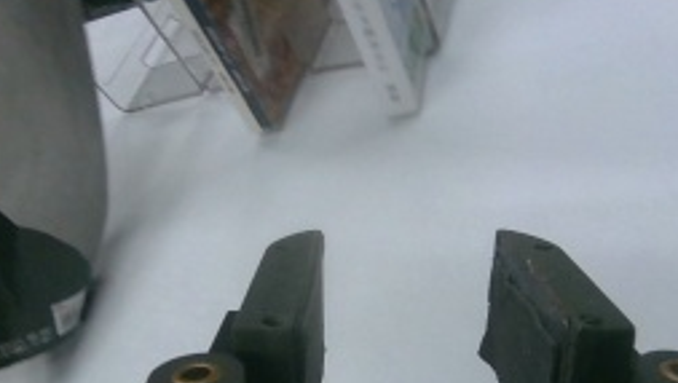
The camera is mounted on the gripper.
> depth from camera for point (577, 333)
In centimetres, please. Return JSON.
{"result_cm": 7}
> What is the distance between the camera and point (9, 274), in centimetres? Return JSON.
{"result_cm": 25}
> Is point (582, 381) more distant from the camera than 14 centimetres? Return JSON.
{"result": false}
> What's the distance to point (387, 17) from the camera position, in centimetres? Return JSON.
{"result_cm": 26}
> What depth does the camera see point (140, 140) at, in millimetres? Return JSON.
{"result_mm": 373}
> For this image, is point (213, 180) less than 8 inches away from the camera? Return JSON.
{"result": false}
